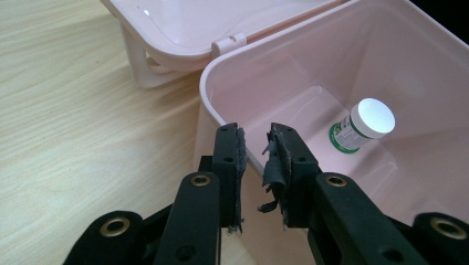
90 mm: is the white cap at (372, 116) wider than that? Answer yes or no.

no

